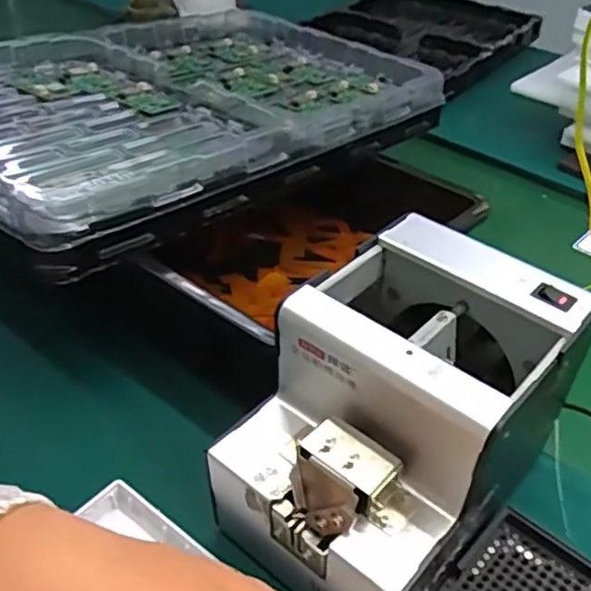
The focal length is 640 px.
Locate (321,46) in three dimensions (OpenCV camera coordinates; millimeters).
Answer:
(36, -324, 877)

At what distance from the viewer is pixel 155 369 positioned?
54.3 cm

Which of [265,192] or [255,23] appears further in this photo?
[255,23]

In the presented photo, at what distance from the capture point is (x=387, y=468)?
0.30 m

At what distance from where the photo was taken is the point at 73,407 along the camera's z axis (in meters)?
0.49

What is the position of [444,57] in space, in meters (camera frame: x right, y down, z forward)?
(0.276, -0.432, 1.209)

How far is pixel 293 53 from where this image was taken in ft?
2.84

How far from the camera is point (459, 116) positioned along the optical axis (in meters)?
0.97

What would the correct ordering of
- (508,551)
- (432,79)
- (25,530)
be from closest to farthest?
(25,530) < (508,551) < (432,79)

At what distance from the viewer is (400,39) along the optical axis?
127.9 cm

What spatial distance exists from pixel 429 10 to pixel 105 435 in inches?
49.61

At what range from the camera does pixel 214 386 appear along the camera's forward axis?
519 millimetres

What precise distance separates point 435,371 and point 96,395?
0.30 metres

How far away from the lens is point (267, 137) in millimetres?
570

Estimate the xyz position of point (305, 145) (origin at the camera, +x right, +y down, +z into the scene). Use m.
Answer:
(0.010, -0.131, 0.584)

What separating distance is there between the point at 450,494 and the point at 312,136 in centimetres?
38.5

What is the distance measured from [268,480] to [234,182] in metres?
0.28

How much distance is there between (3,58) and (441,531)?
2.259 ft

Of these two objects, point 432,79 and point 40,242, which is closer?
point 40,242

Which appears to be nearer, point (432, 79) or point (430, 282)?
point (430, 282)

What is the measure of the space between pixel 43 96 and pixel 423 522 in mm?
570

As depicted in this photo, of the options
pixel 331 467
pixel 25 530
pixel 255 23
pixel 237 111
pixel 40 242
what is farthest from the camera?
pixel 255 23

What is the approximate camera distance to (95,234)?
0.43m
